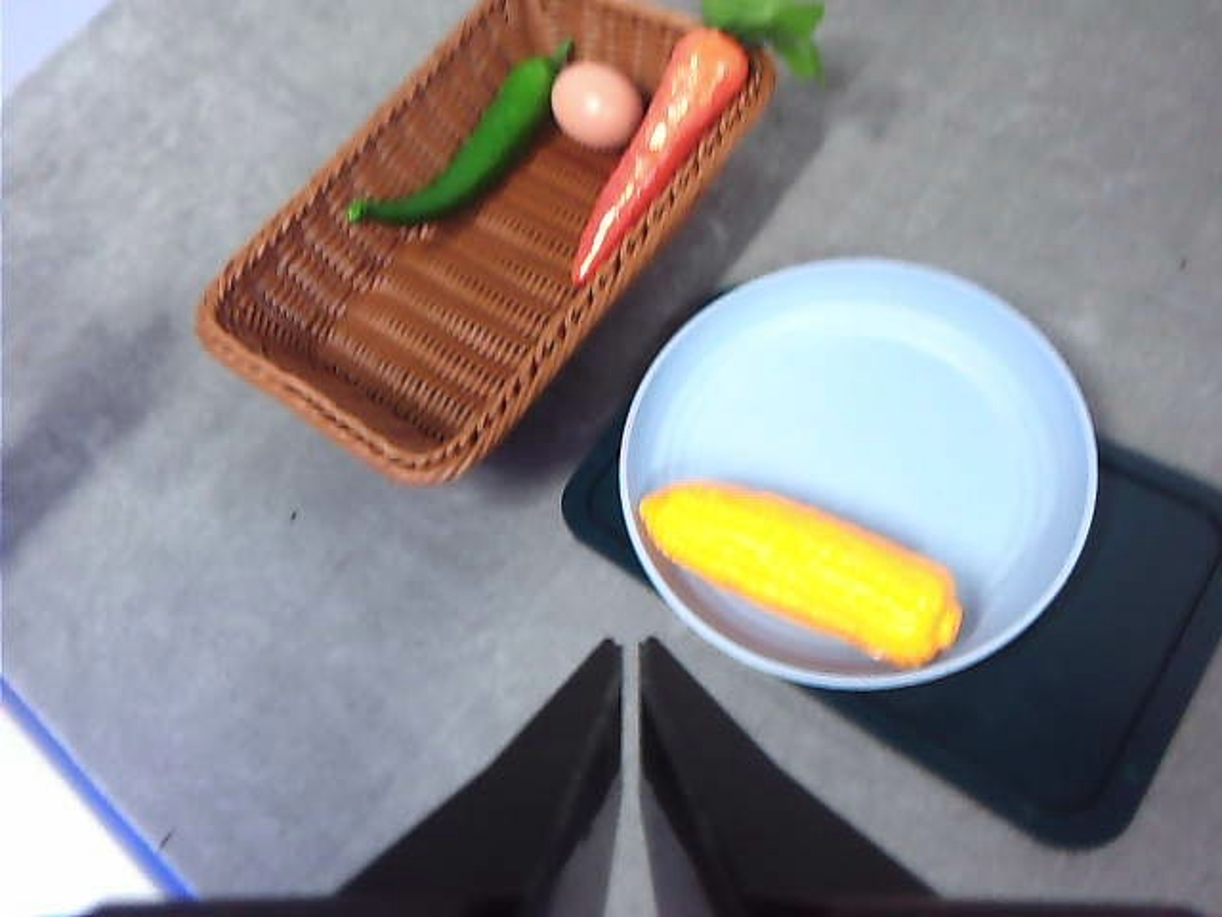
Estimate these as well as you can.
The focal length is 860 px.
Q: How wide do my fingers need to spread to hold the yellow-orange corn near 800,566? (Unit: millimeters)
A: 46 millimeters.
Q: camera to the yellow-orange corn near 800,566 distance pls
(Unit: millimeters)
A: 339 millimeters.
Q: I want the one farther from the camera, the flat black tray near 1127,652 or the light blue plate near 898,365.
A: The light blue plate.
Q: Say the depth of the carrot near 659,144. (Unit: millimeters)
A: 432 millimeters.
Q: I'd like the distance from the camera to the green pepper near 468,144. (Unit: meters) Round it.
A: 0.50 meters.
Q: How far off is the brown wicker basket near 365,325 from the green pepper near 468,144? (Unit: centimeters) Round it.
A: 12 centimeters.
